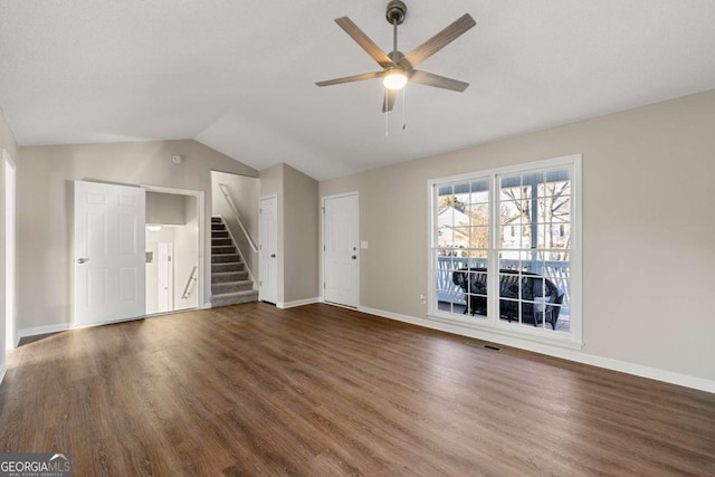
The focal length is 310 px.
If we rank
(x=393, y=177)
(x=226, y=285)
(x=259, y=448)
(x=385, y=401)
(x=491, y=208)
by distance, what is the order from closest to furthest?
(x=259, y=448)
(x=385, y=401)
(x=491, y=208)
(x=393, y=177)
(x=226, y=285)

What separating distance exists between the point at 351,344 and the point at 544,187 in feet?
9.62

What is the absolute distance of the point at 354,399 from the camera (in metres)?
2.51

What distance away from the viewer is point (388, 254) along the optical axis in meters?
5.11

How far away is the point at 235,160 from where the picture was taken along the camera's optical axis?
6070 mm

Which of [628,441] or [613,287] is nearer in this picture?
[628,441]

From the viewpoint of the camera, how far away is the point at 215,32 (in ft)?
7.79

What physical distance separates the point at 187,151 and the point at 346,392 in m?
4.95

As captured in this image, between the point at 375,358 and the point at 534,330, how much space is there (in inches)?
73.7

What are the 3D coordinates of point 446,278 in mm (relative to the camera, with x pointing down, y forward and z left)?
(580, 4480, -1280)

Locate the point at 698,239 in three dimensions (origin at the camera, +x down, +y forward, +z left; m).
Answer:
(0.01, 2.68, -2.94)

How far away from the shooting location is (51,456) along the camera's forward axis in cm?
183

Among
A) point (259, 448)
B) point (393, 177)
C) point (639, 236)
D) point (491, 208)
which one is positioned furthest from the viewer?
point (393, 177)

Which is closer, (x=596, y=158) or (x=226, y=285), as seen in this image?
(x=596, y=158)

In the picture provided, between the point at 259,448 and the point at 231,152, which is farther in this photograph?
the point at 231,152

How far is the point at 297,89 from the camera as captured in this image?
3494 mm

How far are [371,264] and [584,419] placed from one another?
139 inches

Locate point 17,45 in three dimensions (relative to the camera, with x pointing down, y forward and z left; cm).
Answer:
(-125, 201, 220)

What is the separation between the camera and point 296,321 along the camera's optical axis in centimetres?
488

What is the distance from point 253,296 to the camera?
21.0 feet

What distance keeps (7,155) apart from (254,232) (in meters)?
4.02

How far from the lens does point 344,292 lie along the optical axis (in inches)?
231

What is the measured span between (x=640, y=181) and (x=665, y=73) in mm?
926
